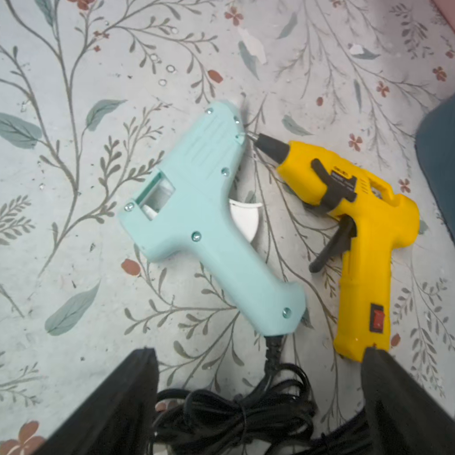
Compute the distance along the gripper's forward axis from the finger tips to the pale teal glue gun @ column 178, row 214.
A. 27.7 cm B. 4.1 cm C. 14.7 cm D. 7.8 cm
D.
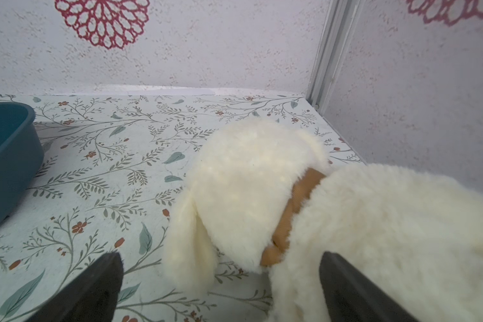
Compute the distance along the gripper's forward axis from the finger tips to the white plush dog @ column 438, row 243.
0.8 cm.
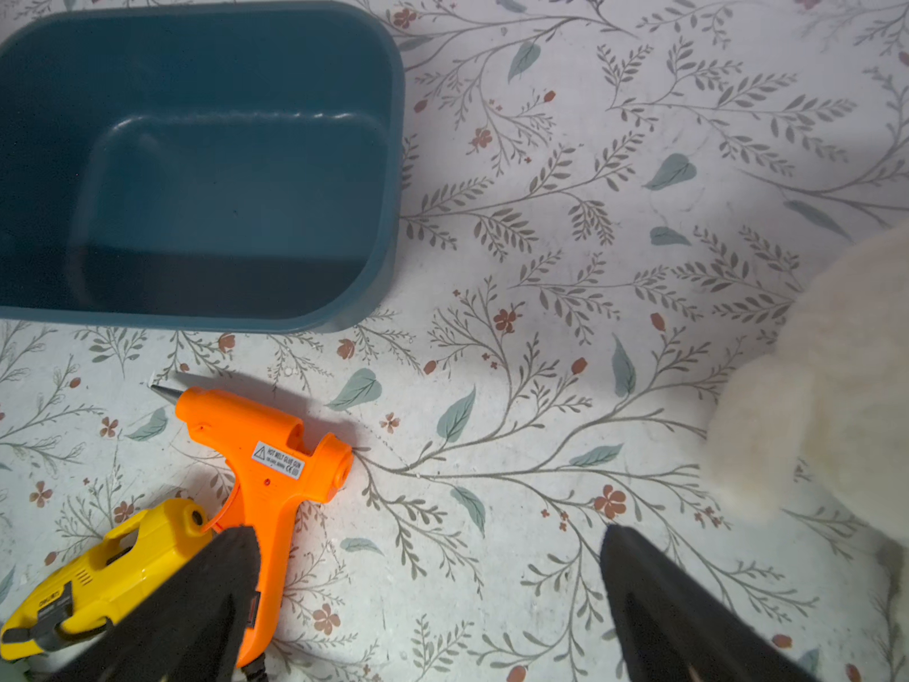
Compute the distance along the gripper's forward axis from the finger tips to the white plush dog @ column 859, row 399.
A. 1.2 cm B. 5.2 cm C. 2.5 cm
B.
